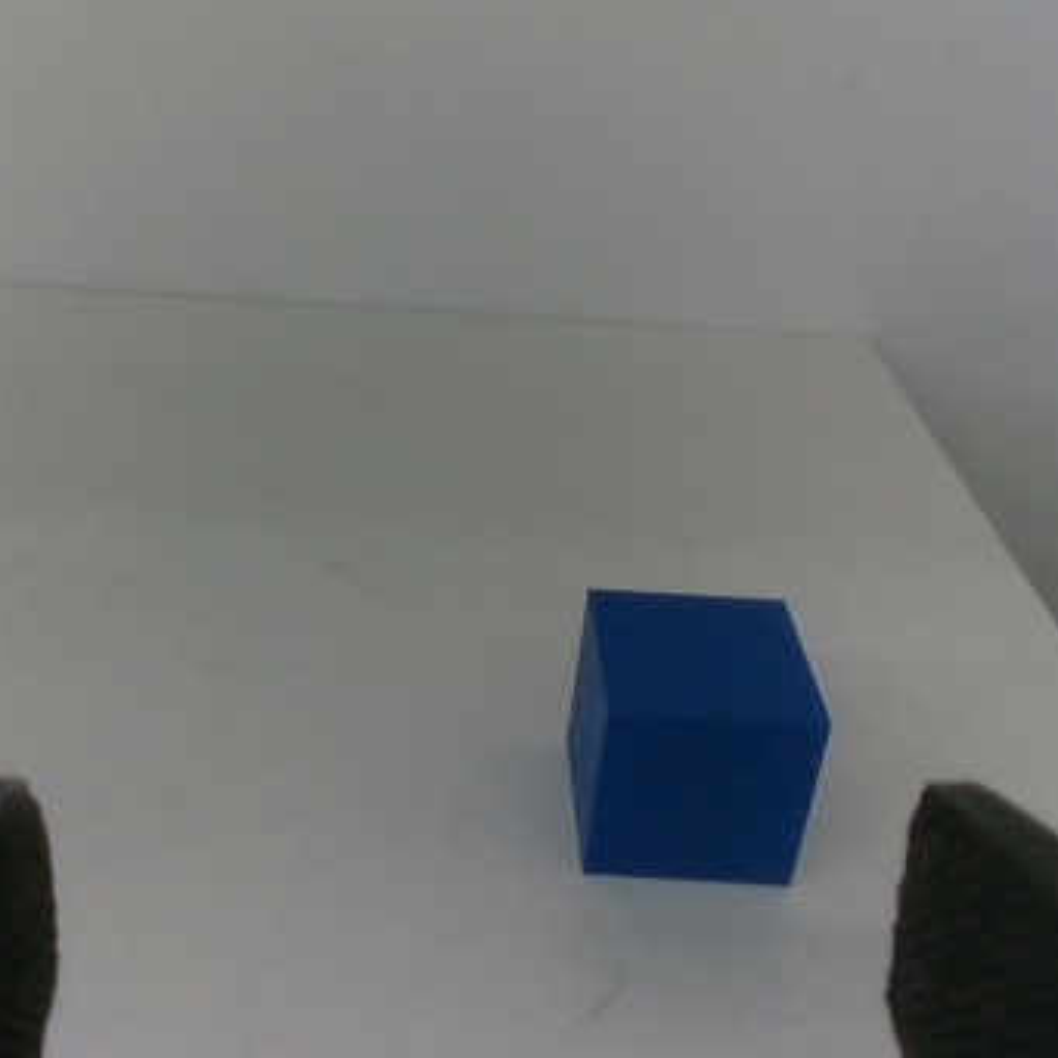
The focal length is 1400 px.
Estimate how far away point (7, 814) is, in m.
0.104
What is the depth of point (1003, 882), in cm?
10.1
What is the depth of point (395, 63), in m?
0.603
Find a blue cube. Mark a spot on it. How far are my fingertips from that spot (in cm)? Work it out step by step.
Where the fingertips would meet: pixel (488, 871), depth ≈ 11.9 cm
Blue cube: pixel (696, 718), depth ≈ 31.6 cm
Forward = object depth − fingertip depth = 31.6 − 11.9 = 19.7 cm
Right of the fingertips ≈ 5.8 cm
Down from the fingertips ≈ 1.8 cm
Total distance = √(forward² + right² + down²) = √(19.7² + 5.8² + 1.8²) = 20.6 cm
